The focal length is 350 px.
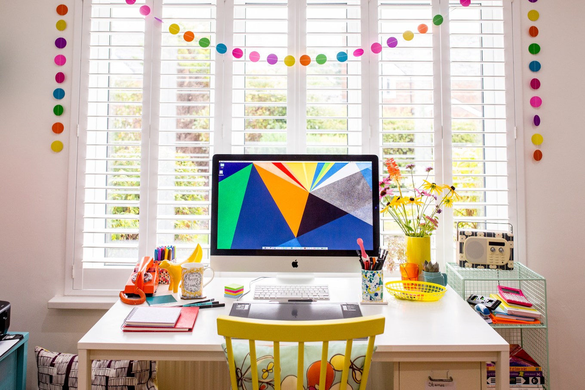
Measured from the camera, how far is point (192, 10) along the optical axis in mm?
1800

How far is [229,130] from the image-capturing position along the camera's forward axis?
1.74 meters

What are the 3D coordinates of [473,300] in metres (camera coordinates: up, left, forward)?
(-0.43, -0.73, 1.43)

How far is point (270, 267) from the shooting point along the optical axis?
4.67 feet

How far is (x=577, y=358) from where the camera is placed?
1.67 m

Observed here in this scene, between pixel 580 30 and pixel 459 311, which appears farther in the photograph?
pixel 580 30

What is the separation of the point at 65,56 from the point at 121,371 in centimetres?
148

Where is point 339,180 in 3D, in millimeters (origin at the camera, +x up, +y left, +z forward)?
(59, -194, 1456)

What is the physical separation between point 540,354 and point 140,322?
165 cm

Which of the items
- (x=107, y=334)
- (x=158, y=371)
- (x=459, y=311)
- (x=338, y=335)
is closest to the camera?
(x=338, y=335)

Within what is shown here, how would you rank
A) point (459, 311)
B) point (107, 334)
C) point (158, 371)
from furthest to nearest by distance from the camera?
point (158, 371)
point (459, 311)
point (107, 334)

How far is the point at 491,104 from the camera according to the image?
1693 millimetres

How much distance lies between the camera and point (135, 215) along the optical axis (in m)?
1.73

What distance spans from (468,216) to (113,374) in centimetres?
175

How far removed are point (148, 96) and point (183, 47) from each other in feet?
0.97

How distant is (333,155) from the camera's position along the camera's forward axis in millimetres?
1445

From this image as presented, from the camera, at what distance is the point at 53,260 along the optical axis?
67.7 inches

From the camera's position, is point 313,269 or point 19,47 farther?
point 19,47

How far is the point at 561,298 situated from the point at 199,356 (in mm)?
1694

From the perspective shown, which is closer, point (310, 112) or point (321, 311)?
point (321, 311)

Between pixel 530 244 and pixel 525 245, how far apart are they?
25 millimetres

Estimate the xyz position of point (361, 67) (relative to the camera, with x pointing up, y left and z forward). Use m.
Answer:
(0.63, -0.34, 1.75)

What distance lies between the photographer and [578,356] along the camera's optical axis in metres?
1.67
